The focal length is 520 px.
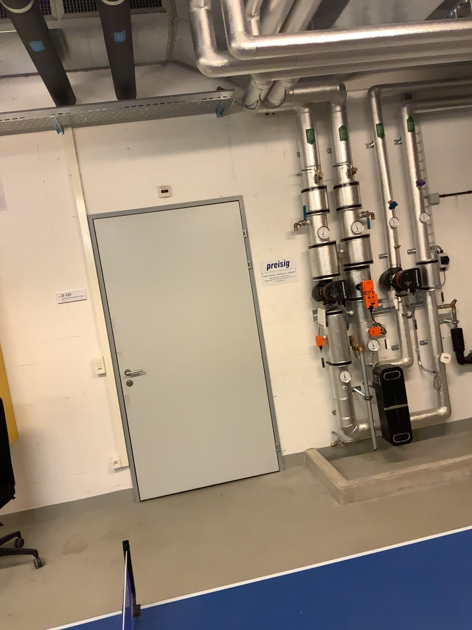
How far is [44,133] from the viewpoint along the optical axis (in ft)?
12.7

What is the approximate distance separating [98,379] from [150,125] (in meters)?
1.98

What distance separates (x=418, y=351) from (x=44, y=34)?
3.51 m

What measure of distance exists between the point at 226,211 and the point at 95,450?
212 cm

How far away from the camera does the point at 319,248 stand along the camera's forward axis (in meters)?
4.02

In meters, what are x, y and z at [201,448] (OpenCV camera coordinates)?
(-0.26, 1.11, 4.15)

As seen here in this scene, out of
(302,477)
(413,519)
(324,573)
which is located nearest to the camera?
(324,573)

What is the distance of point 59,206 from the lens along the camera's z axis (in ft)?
12.9

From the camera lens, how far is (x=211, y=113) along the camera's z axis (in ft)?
12.5

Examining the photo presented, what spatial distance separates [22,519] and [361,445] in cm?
271

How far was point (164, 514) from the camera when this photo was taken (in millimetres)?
3754

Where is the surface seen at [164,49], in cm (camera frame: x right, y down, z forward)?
(-49, -181, 366)

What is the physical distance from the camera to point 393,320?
433cm

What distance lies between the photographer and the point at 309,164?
4152 mm

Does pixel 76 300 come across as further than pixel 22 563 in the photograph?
Yes

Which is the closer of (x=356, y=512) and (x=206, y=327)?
(x=356, y=512)

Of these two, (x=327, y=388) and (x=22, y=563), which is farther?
(x=327, y=388)

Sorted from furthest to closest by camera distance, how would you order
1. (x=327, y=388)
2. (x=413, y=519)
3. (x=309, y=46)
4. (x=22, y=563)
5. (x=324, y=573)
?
(x=327, y=388), (x=22, y=563), (x=413, y=519), (x=309, y=46), (x=324, y=573)

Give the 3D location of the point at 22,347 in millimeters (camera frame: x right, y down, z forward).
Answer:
(-1592, 291, 3910)

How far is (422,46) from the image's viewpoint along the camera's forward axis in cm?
285

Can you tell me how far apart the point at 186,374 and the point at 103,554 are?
1381 mm

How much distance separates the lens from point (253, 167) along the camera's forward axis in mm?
4148

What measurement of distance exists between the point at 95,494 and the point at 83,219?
2133mm
